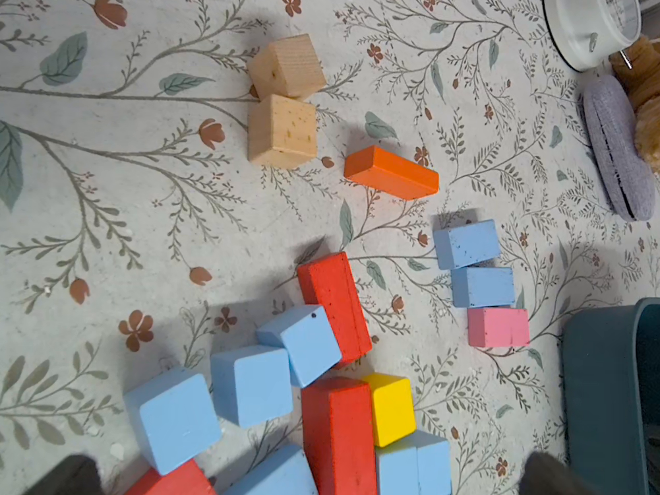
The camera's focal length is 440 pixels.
Question: Suppose the wrist-camera picture is spun 180 degrees. Of the orange block at [379, 170] or the pink brick at [498, 324], which ends up closer to the image's top?
Answer: the pink brick

Question: Is a small rightward camera yaw a good way to centre the pink brick at [498, 324]?
Answer: yes

Question: In Hebrew reading order, which of the pink brick at [498, 324] or the blue cube at [168, 404] would be read first?
Answer: the pink brick

Question: Which way, rightward or leftward in the camera's view, must the orange block at [379, 170] be slid to knock into the blue cube at [168, 404]?
Answer: leftward

Question: Counting pixel rows from the top of the image, which of the orange block at [379, 170] or the pink brick at [498, 324] has the higher row index?
Answer: the pink brick

Question: If the two objects were slid sideways until they lined up along the camera's line of sight, which would be blocked from view, the orange block at [379, 170] or the blue cube at [168, 404]?
Answer: the orange block

